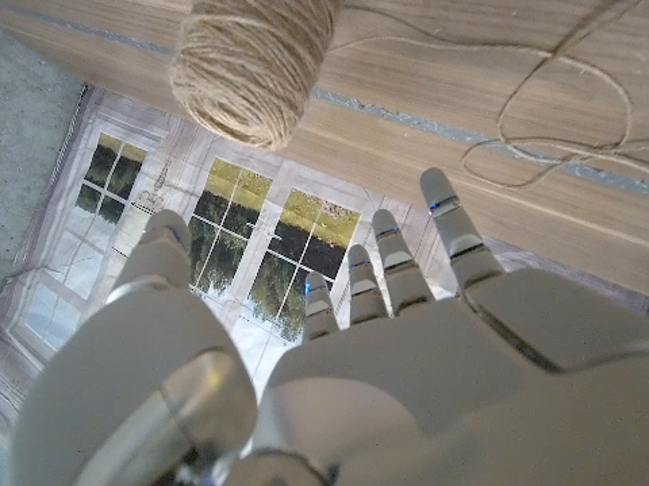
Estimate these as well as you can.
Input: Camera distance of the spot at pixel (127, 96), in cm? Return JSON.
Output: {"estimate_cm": 70.9}
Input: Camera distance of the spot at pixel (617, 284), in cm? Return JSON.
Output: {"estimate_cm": 46.1}
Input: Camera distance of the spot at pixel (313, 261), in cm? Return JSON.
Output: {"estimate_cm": 56.3}
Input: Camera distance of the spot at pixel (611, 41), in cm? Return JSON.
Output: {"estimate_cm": 16.2}
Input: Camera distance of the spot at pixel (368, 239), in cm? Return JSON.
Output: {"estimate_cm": 54.6}
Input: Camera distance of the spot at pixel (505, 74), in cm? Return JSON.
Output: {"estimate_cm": 20.6}
